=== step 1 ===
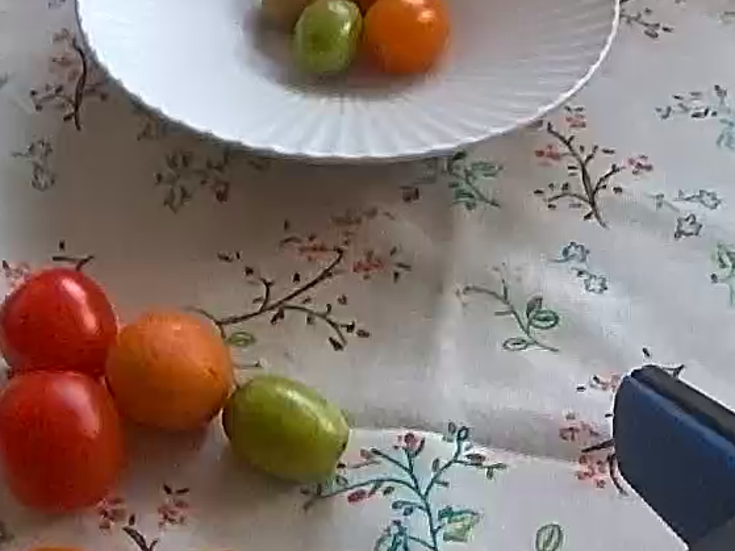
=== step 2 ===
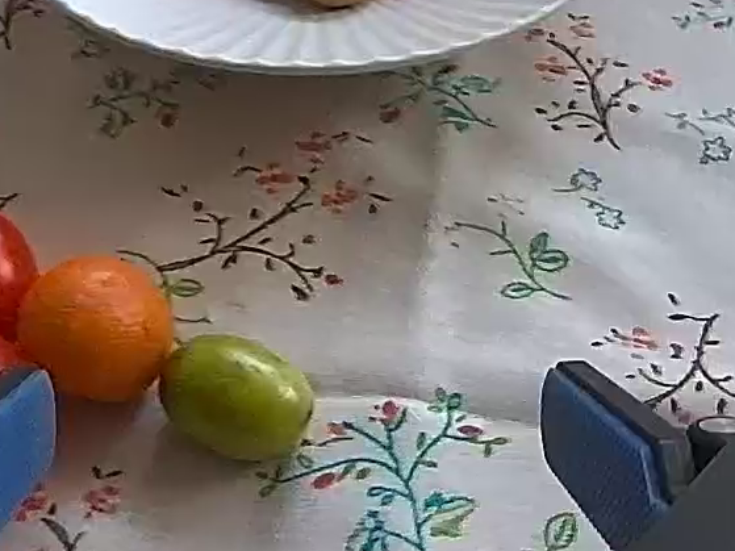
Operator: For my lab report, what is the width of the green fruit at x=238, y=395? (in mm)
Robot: 35 millimetres.
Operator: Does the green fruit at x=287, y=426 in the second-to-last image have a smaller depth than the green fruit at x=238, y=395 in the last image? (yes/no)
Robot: No.
